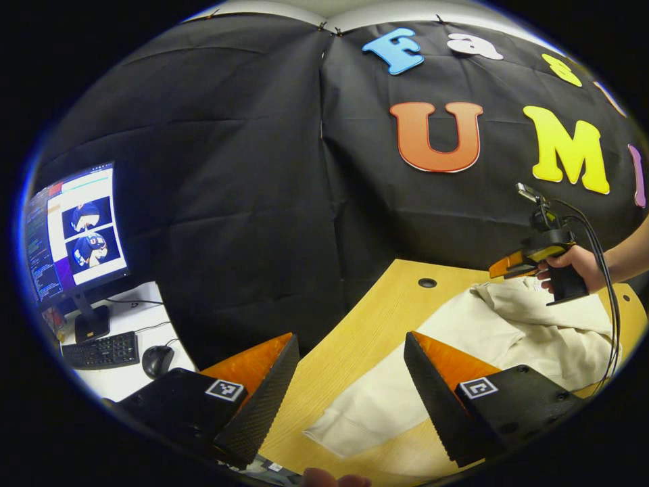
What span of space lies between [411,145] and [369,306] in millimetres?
573

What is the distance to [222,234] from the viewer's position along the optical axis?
59.9cm

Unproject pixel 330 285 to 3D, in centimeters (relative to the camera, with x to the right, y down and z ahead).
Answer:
(2.3, 18.3, 82.3)

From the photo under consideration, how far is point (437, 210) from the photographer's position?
0.61 metres

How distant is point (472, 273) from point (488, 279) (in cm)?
5.7

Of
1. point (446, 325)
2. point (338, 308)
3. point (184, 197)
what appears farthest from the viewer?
point (338, 308)

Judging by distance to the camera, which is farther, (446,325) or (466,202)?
(466,202)

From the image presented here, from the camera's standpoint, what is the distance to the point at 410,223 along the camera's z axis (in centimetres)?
67.0

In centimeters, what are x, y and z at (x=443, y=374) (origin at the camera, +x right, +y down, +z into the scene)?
(5.6, 7.4, 7.6)

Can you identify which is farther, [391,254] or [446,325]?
[391,254]

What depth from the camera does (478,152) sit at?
0.48 metres

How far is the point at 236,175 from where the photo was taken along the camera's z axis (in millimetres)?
581

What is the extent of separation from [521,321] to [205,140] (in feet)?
3.06

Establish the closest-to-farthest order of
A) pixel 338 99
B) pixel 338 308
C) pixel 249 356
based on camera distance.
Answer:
pixel 249 356 → pixel 338 99 → pixel 338 308

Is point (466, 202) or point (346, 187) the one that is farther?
point (346, 187)

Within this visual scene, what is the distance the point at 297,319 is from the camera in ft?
2.55

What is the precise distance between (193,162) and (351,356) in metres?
0.66

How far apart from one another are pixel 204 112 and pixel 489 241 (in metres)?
0.98

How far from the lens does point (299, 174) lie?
0.69m

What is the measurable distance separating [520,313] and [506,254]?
311mm

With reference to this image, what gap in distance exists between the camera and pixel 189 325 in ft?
1.90

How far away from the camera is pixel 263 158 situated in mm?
612

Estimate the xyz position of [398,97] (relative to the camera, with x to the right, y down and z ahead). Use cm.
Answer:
(23.3, -58.7, 55.9)
